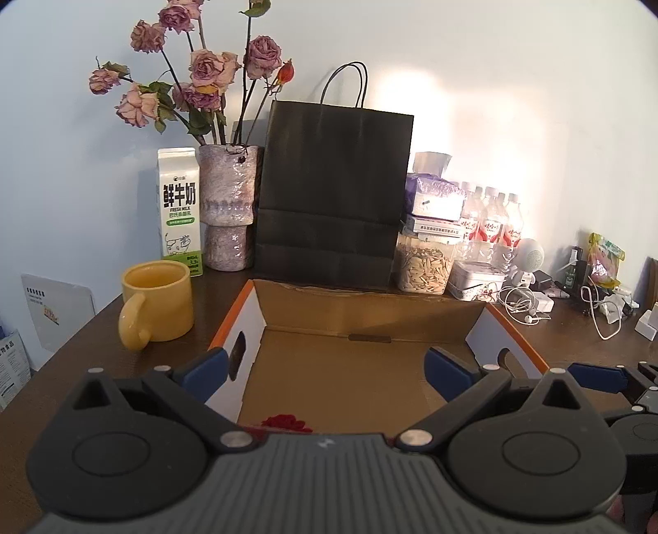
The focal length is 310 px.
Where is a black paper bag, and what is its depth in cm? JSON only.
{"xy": [334, 164], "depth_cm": 50.7}
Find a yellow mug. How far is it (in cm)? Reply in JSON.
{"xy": [156, 312], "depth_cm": 32.4}
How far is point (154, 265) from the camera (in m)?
0.381
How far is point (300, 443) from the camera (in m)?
0.057
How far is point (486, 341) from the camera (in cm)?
36.7
